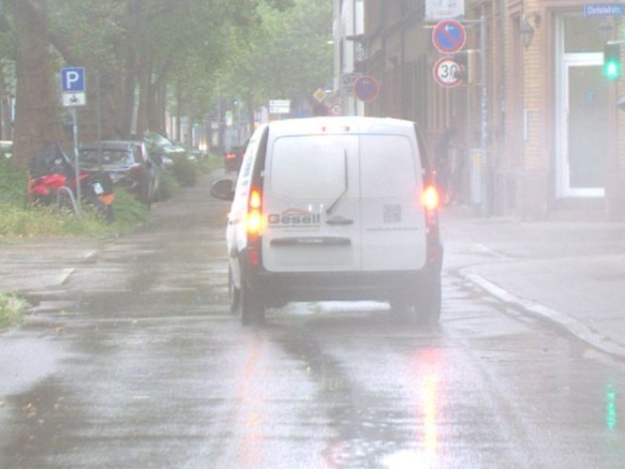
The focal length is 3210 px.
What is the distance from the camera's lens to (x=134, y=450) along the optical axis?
15616 mm

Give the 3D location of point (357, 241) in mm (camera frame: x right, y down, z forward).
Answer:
(381, 59, 27171)

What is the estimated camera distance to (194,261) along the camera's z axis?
27168 millimetres

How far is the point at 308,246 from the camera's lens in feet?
88.6

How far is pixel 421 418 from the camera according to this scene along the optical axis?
1072 inches

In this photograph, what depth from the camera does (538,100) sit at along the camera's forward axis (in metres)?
55.1

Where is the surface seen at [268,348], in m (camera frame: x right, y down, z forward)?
(-0.32, 0.84, 23.78)

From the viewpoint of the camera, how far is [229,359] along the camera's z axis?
22.4 metres

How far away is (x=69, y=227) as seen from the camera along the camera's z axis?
56243 mm

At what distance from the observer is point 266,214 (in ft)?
91.0

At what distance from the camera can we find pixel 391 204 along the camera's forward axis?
27.2m

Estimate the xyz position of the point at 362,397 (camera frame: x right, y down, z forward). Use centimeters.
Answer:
(42, 136, 2713)
